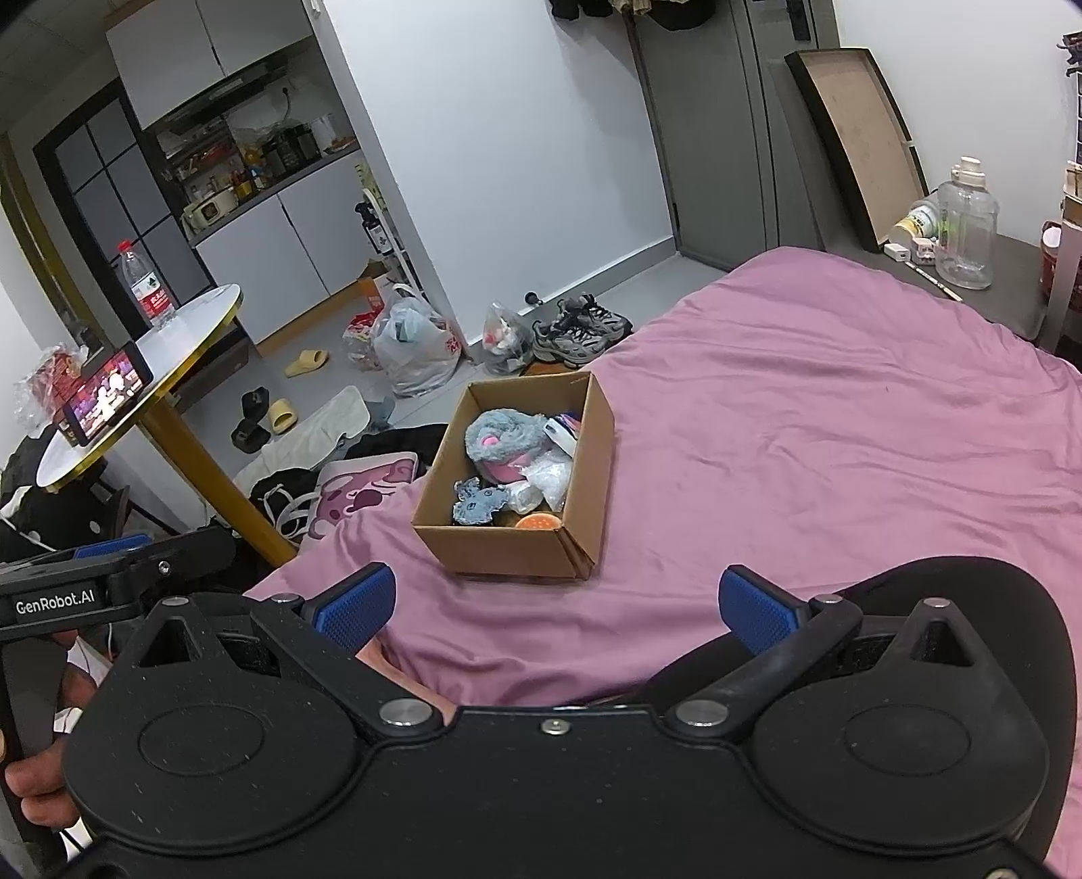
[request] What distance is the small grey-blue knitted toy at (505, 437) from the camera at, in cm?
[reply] Roughly 54.1 cm from the viewpoint.
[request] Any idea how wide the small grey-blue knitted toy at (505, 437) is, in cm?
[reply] I'd estimate 8.4 cm.
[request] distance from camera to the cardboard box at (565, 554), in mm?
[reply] Somewhere near 419 mm.
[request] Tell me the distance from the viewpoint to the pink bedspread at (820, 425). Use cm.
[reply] Its depth is about 48.8 cm.
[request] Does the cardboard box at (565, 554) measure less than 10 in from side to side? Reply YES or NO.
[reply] YES
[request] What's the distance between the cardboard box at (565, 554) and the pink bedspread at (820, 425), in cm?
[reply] Just about 30.5 cm.
